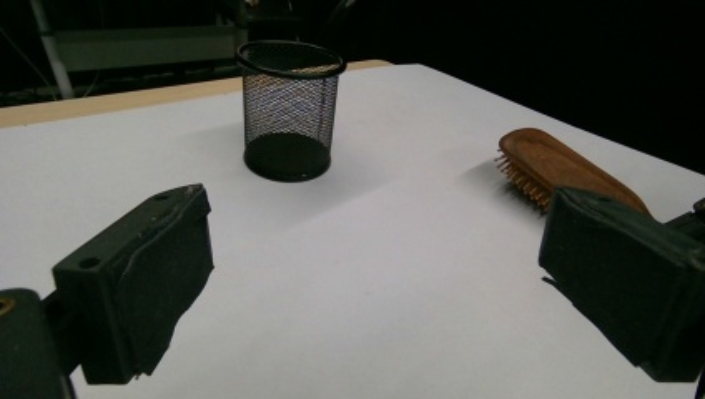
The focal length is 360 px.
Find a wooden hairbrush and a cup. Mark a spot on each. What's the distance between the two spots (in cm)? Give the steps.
Wooden hairbrush: pixel (542, 165), depth: about 32.5 cm
Cup: pixel (285, 138), depth: about 29.7 cm
Offset across the image: about 22.8 cm
Depth offset = 32.5 - 29.7 = 2.8 cm
Straight-line distance = sqrt(offset across the image^2 + depth offset^2) = sqrt(22.8^2 + 2.8^2) = 23.0 cm
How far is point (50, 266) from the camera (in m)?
0.216
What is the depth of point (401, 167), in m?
0.371
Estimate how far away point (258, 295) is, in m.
0.222
